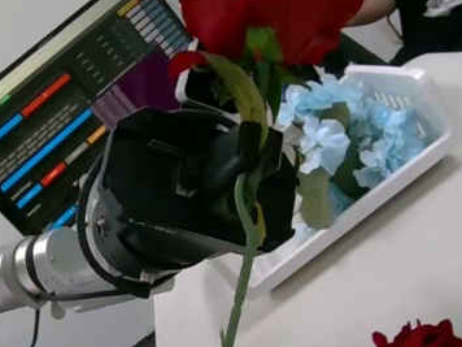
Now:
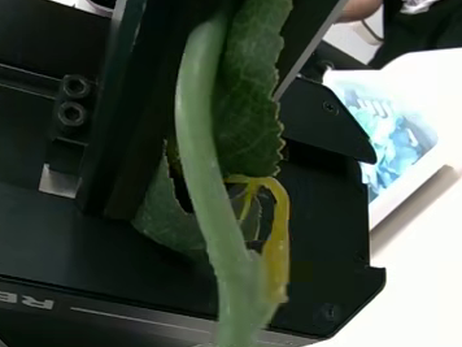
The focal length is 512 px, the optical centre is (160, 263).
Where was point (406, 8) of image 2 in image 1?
[429, 11]
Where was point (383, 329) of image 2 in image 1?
[379, 292]
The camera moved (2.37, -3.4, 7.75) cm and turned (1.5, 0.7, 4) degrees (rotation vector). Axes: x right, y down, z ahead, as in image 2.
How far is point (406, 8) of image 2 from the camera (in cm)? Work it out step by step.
Match in image 1: (429, 11)
Lens distortion: small
Corrected for the turn = (429, 11) rotated by (-1.5, -0.7, -4) degrees = (400, 11)
Shift in x = 400 - 406 = -6 px, too small to triangulate
Estimated depth ≈ 134.6 cm
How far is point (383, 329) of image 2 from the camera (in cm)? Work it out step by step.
Match in image 1: (379, 292)
Lens distortion: small
Corrected for the turn = (379, 292) rotated by (-1.5, -0.7, -4) degrees = (374, 290)
Shift in y = 290 - 329 = -39 px
Pixels from centre = 290 - 263 = 27 px
Depth = (focal length × move down - pixels from centre × move ahead) / shift = (512 × (-3.4) - 27 × 7.75) / (-39) = (-1740.8 - 209.25) / (-39) = -1950.05 / (-39) = 50.0 cm
